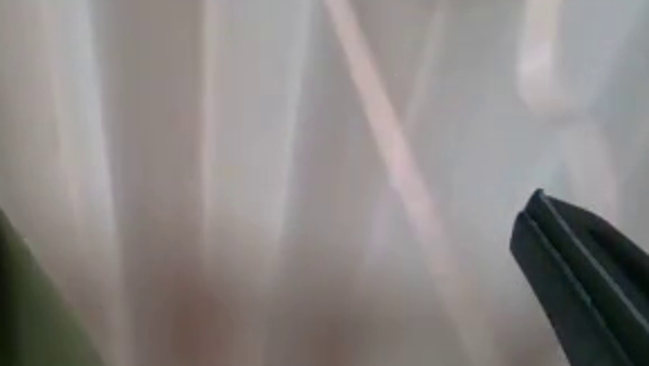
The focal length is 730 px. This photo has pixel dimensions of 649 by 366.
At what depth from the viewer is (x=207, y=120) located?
2.111ft

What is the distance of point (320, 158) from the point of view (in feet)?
2.210

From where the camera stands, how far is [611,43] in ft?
1.957

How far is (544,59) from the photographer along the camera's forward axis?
0.604 m

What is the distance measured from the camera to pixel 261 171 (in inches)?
26.95

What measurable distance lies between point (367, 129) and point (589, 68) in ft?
0.575

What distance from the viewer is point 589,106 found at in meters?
0.636

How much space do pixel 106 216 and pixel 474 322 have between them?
41.8 centimetres

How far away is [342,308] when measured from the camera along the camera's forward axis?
827mm

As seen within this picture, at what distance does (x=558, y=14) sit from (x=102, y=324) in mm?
597

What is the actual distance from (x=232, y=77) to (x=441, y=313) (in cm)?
37.2

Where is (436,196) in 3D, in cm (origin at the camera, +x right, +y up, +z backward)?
(10.1, -1.4, -70.6)

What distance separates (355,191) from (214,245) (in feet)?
0.537

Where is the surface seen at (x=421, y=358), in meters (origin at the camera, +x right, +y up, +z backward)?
(0.112, -0.208, -0.880)

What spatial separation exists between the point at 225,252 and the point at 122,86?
8.88 inches

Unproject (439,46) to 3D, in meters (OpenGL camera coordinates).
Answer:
(0.085, 0.104, -0.596)

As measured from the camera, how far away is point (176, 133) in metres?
0.653

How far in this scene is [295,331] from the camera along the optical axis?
0.859 metres
